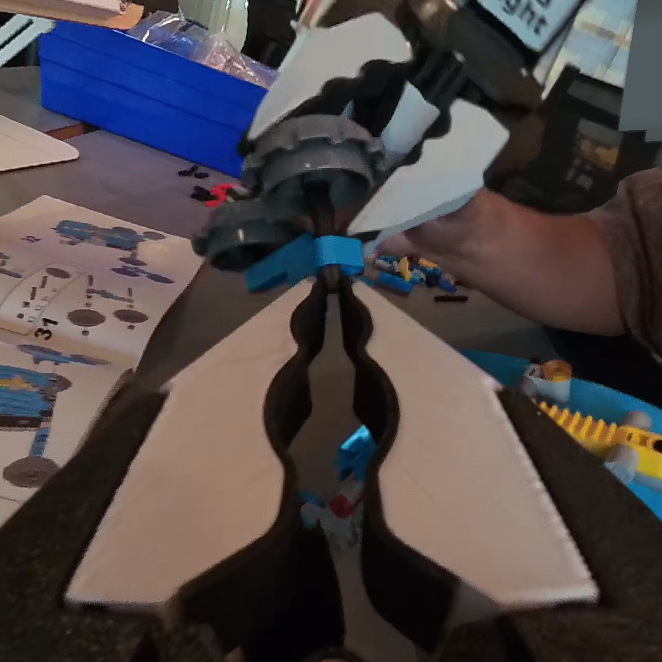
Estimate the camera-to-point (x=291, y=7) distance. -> approx. 3046 millimetres
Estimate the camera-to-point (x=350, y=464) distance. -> approx. 185 millimetres
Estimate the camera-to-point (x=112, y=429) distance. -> approx. 87 millimetres
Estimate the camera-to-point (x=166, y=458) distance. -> approx. 81 millimetres
